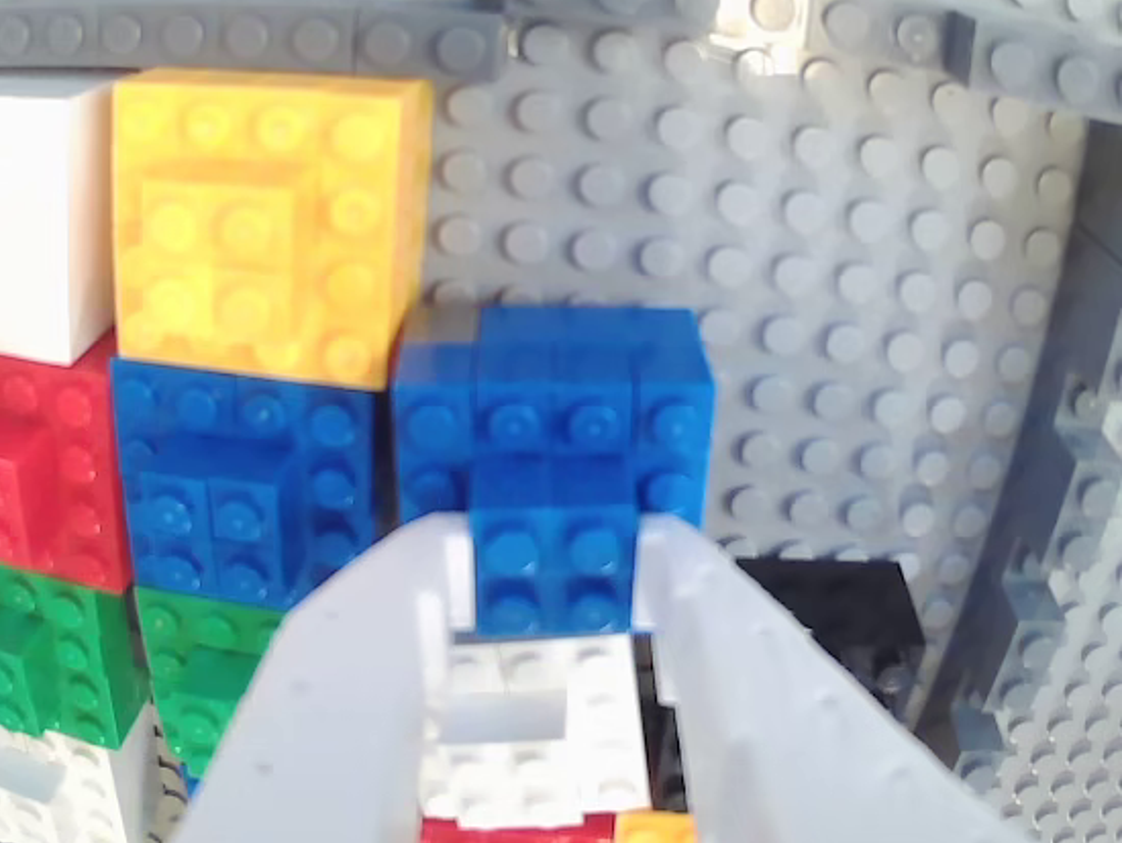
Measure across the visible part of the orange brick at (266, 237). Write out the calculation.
True span ≈ 3.3 cm
Edges: (260, 375), (274, 73)
Span in pixels = sqrt((274 - 260)^2 + (375 - 73)^2) = 302 px
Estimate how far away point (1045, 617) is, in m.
0.126
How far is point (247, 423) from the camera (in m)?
0.122
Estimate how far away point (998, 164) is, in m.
0.125
